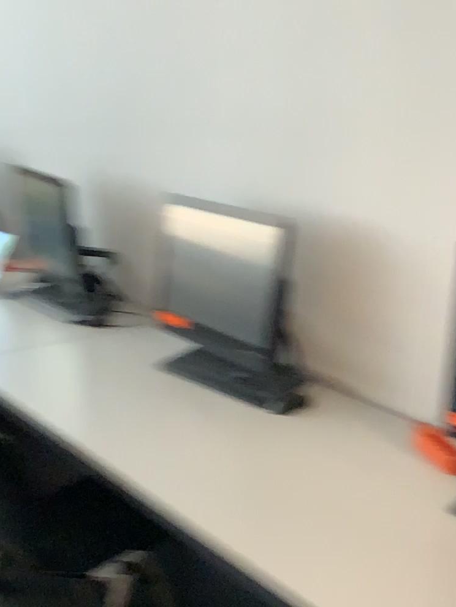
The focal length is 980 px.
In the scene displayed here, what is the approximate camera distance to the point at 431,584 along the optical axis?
1591 millimetres

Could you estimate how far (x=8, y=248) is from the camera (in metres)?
3.94

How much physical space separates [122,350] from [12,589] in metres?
0.83

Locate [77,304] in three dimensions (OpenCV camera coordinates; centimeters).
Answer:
(-54, 1, 354)

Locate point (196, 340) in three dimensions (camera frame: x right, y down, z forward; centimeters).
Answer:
(-9, 11, 294)

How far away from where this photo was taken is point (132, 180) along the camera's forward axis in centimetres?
363

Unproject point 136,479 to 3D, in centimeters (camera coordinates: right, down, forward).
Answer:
(-20, 38, 213)

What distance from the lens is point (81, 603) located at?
2.94 metres

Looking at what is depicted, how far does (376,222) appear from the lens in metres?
2.46

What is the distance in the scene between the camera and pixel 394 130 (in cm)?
235

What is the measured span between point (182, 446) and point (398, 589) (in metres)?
0.77

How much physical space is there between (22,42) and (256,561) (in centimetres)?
324

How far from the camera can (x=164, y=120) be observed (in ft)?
11.0

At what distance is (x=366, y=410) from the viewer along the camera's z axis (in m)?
2.43

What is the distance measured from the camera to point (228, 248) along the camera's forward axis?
2.69 metres

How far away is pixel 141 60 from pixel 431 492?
2056 millimetres
